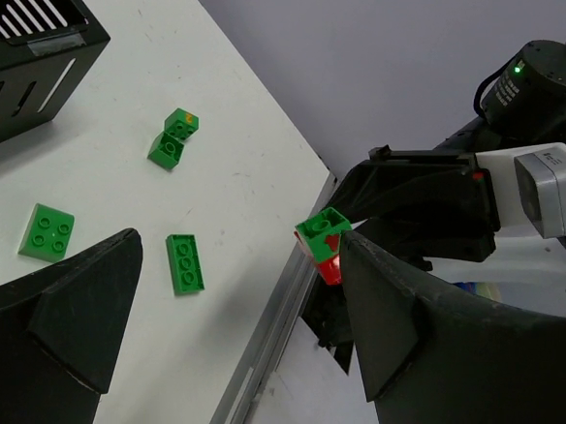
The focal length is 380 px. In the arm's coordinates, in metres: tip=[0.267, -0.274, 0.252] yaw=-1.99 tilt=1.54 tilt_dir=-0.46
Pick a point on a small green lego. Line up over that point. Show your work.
Small green lego: at (49, 227)
Spot straight below the gripper: (32, 350)
Gap right in the image ≈ -0.022 m, ignoring height (the point only appears right of the landing spot because of the viewpoint)
Gap up in the image ≈ 0.092 m
Image right, in the arm's axes = (cos(yaw), sin(yaw)) = (cos(-1.99), sin(-1.99)) = (-0.407, -0.913)
Image up, in the arm's axes = (-sin(yaw), cos(yaw)) = (0.913, -0.407)
Move = gap right · image right + gap up · image up = -0.022 · (-0.407, -0.913) + 0.092 · (0.913, -0.407) = (0.093, -0.017) m
Goal = tip + move = (0.267, -0.274) + (0.093, -0.017) = (0.360, -0.291) m
Distance to move = √(0.093² + (-0.017)²) = 0.095 m
Lined up to begin with (within 0.02 m)? 0.095 ≥ 0.02, so no
